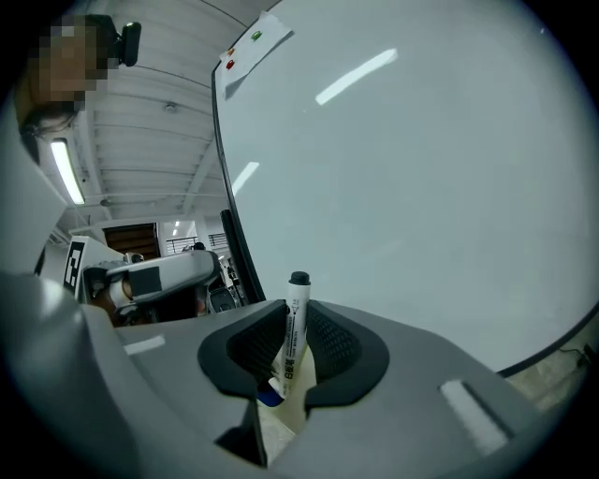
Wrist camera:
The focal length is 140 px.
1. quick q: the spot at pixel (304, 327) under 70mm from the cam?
no
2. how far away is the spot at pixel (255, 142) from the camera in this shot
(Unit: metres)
around 0.179m
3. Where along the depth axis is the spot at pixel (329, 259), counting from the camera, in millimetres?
around 141mm
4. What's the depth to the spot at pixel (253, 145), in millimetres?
around 182mm
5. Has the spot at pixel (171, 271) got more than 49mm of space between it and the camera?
yes
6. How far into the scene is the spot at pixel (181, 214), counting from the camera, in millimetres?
around 2497mm
